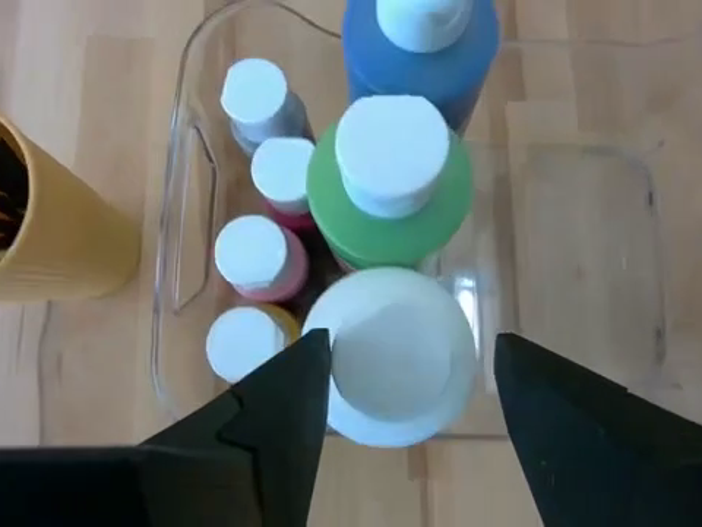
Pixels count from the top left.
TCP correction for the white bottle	Left by 0.4 cm and down by 0.4 cm.
